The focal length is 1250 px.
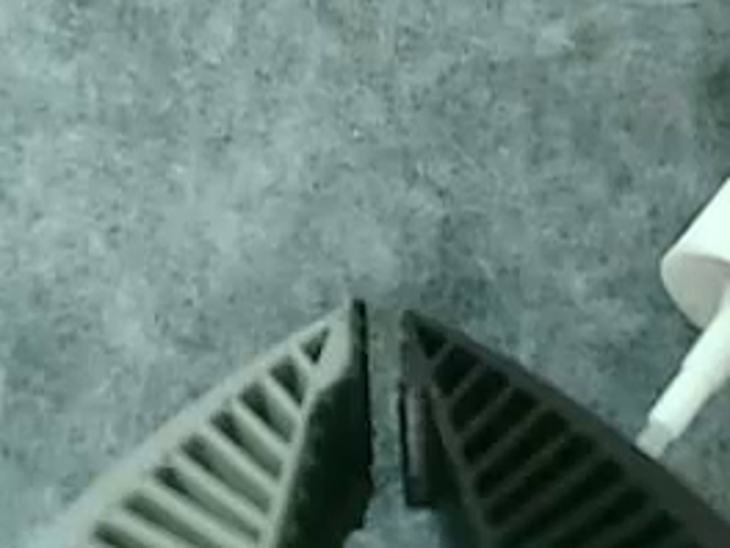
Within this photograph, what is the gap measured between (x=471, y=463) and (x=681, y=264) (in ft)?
0.165

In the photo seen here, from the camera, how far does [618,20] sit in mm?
170

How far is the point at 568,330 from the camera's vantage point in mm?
159

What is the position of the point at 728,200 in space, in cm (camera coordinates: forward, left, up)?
(14.8, -4.4, 0.9)

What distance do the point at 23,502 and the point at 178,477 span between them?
1.87 inches

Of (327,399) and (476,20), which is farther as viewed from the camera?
(476,20)

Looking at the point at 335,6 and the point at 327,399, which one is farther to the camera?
the point at 335,6

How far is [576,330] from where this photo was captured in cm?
16.0

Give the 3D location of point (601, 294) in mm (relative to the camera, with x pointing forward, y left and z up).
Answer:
(161, -31, -3)

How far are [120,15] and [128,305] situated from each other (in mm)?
39

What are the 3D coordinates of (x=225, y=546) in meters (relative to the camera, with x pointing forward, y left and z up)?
(0.102, 0.011, -0.021)

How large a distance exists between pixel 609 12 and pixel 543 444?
0.257ft

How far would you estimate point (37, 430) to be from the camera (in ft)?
0.503

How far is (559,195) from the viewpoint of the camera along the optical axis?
0.163m

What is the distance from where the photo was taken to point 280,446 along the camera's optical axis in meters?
0.114

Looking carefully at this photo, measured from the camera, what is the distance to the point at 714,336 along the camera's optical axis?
0.144m

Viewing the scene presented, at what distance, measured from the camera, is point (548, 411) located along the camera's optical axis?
116 mm

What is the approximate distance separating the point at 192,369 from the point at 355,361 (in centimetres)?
3.2

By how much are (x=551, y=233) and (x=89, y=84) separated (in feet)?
0.205

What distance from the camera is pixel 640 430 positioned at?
15.6cm
